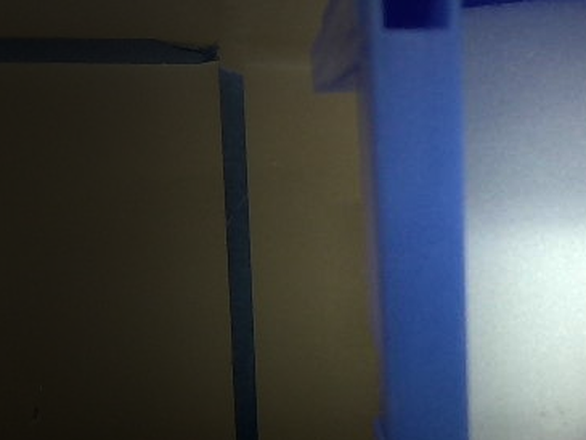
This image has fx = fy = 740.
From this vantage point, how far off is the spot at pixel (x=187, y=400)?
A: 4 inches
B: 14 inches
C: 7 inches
B
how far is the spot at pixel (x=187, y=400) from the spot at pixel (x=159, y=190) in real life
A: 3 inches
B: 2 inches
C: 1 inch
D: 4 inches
D
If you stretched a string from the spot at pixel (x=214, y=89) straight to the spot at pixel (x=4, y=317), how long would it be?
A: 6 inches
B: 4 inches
A
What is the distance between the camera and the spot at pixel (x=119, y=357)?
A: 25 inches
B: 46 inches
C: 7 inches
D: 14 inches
D
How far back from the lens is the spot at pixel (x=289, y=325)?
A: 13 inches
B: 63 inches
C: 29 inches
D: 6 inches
A
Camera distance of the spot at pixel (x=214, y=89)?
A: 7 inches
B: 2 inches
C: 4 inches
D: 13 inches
D
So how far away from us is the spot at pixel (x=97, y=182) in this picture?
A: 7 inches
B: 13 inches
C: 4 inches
B
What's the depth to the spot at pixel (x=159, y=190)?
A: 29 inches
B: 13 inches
B
